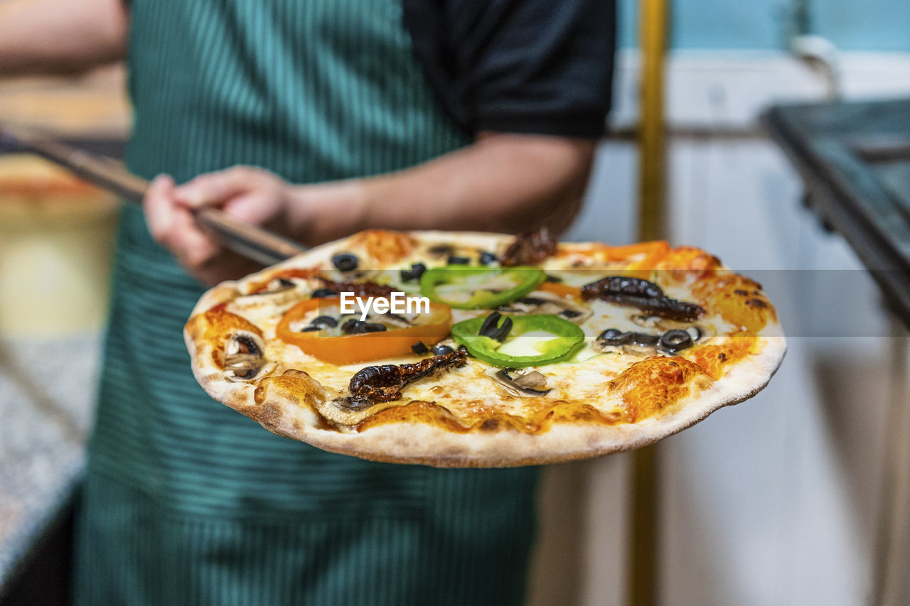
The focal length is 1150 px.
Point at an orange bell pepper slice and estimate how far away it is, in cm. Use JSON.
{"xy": [361, 341], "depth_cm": 59.6}
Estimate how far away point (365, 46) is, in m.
0.838
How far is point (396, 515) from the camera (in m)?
0.853
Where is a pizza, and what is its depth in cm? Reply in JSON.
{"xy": [485, 347], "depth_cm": 58.9}
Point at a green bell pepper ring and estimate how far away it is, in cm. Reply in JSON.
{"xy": [520, 327], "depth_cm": 61.0}
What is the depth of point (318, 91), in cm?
85.2
